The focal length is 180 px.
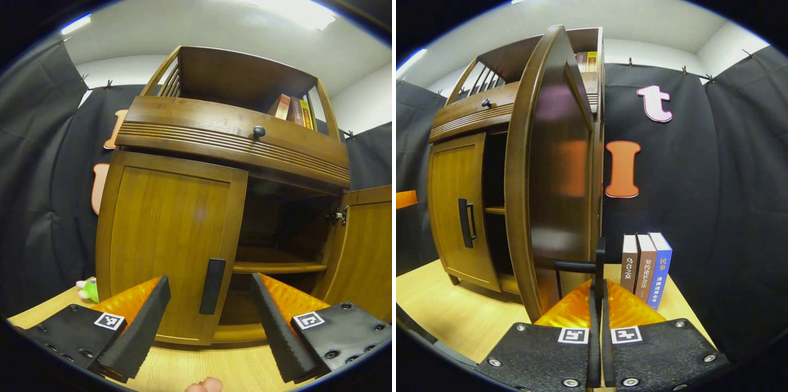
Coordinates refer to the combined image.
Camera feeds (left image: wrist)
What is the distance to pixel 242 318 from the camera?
44.4 cm

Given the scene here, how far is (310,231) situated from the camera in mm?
428

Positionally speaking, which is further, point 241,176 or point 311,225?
point 311,225

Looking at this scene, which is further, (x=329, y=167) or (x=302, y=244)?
(x=302, y=244)

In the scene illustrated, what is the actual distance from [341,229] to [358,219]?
5.5cm

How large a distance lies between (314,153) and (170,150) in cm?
31.7

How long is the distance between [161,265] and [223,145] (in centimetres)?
28.7

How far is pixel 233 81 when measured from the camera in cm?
62.6

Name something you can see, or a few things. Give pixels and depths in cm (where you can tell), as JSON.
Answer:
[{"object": "shoe cabinet", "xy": [237, 142], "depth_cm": 32.0}, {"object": "shelf", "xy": [278, 266], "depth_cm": 32.9}, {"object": "little round black knob", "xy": [260, 131], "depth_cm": 30.6}, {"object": "light wood tabletop", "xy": [199, 370]}, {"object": "green plush toy", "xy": [88, 289], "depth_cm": 47.9}]

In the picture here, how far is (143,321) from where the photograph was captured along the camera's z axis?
7.5 cm

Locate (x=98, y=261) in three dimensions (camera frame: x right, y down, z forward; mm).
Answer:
(-201, 148, 293)

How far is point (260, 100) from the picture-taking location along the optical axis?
71.7 cm

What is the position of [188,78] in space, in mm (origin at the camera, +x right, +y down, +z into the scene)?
(-49, -633, 647)

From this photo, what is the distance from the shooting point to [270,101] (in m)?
0.69

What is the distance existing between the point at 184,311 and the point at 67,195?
908 millimetres

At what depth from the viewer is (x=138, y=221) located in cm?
31.0

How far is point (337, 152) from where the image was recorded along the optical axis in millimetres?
317
